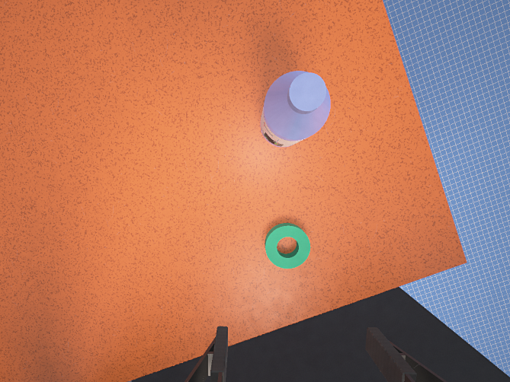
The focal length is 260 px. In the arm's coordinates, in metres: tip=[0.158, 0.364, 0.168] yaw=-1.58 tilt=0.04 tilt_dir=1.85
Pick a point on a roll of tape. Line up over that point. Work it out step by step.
Roll of tape: pixel (290, 257)
Going straight down, the gripper lands at: (268, 230)
Offset right in the picture ~ 0.031 m
Offset up in the picture ~ -0.035 m
Picture right, in the arm's axes = (cos(yaw), sin(yaw)) = (cos(-1.58), sin(-1.58)) = (-0.009, -1.000)
Picture up, in the arm's axes = (-sin(yaw), cos(yaw)) = (1.000, -0.009)
Move = offset right * picture right + offset up * picture up = 0.031 * (-0.009, -1.000) + (-0.035) * (1.000, -0.009) = (-0.035, -0.031) m
New position = tip + move = (0.158, 0.364) + (-0.035, -0.031) = (0.123, 0.333) m
Length of the move = sqrt((-0.035)**2 + (-0.031)**2) = 0.047 m
Lined up before moving (within 0.02 m)? 0.047 >= 0.02, so no
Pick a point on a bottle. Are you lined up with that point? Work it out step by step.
Bottle: pixel (295, 113)
Going straight down, the gripper lands at: (268, 230)
Offset right in the picture ~ 0.012 m
Offset up in the picture ~ 0.145 m
Picture right, in the arm's axes = (cos(yaw), sin(yaw)) = (cos(-1.58), sin(-1.58)) = (-0.009, -1.000)
Picture up, in the arm's axes = (-sin(yaw), cos(yaw)) = (1.000, -0.009)
Move = offset right * picture right + offset up * picture up = 0.012 * (-0.009, -1.000) + 0.145 * (1.000, -0.009) = (0.145, -0.013) m
New position = tip + move = (0.158, 0.364) + (0.145, -0.013) = (0.303, 0.351) m
Length of the move = sqrt(0.145**2 + (-0.013)**2) = 0.146 m
Lined up (within 0.02 m)? 0.146 >= 0.02, so no
